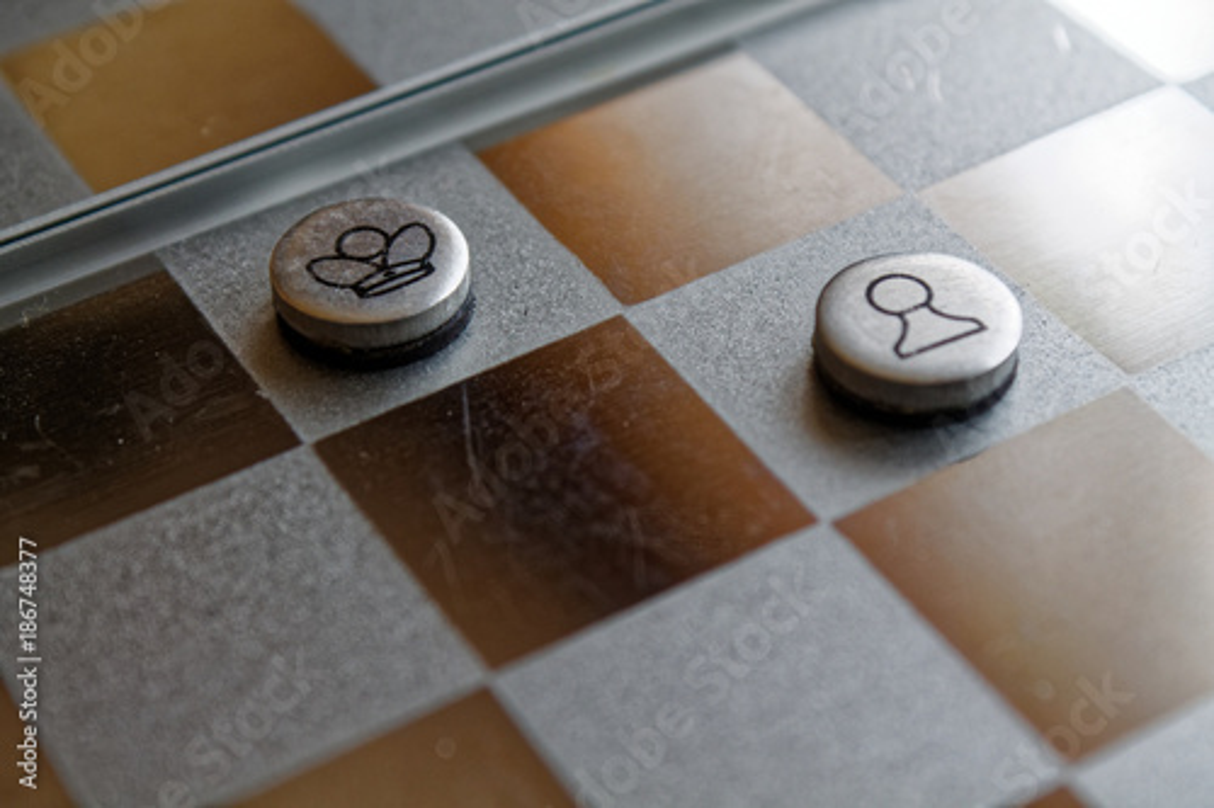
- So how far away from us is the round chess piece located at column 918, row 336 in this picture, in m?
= 0.159
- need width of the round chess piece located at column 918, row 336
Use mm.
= 12
